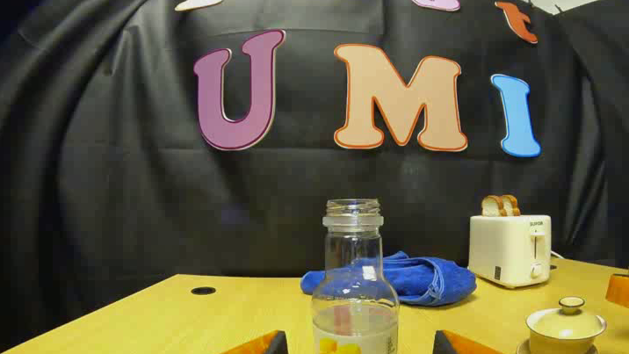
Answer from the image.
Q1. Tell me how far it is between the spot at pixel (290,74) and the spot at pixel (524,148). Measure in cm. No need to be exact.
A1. Measured point to point, the spot at pixel (290,74) and the spot at pixel (524,148) are 65 centimetres apart.

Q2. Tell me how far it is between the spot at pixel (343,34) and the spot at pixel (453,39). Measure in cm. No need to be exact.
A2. Measured point to point, the spot at pixel (343,34) and the spot at pixel (453,39) are 32 centimetres apart.

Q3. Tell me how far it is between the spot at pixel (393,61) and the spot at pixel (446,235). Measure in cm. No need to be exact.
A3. Measured point to point, the spot at pixel (393,61) and the spot at pixel (446,235) are 51 centimetres apart.

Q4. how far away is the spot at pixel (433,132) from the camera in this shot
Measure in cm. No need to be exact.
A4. The estimated depth of the spot at pixel (433,132) from the camera is 63 centimetres.

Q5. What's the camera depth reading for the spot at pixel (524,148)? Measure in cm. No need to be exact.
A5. The scene depth at the spot at pixel (524,148) is 61 centimetres.

